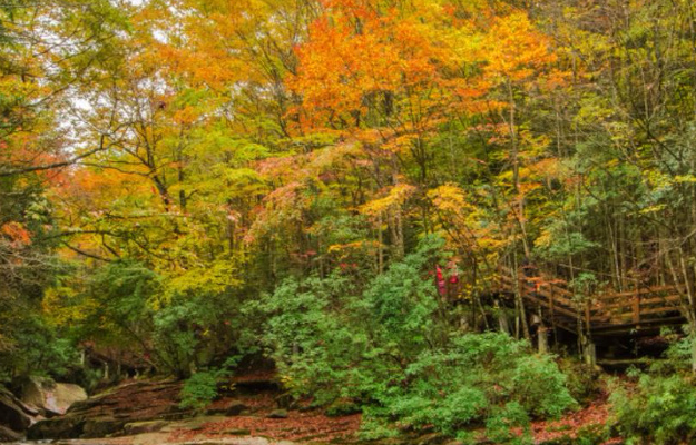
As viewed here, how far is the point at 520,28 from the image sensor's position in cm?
1503

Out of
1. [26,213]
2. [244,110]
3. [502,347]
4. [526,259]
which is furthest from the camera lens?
[244,110]

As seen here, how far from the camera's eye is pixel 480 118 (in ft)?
68.3

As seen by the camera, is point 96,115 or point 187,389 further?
point 187,389

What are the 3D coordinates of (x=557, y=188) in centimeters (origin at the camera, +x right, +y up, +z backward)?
(607, 89, -1931)

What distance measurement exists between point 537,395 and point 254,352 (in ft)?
33.5

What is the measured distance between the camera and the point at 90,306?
20256mm

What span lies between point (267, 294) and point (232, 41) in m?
8.03

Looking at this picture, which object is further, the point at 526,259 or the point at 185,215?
the point at 526,259

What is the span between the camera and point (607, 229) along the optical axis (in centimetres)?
1773

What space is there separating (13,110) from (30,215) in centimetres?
177

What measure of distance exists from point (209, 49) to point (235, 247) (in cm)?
598

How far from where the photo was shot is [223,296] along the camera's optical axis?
66.7 ft

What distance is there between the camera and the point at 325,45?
58.2ft

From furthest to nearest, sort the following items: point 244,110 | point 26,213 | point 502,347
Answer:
1. point 244,110
2. point 502,347
3. point 26,213

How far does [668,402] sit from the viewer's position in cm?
1203

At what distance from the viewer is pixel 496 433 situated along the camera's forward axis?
13433 millimetres

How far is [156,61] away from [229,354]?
956 cm

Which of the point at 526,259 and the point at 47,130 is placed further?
the point at 526,259

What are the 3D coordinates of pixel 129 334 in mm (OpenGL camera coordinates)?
(-7191, -3814, -22287)

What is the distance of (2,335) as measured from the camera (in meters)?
15.2

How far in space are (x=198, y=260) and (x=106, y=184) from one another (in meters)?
3.82

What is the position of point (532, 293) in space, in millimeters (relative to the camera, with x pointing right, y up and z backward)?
(5032, -1978, -17849)
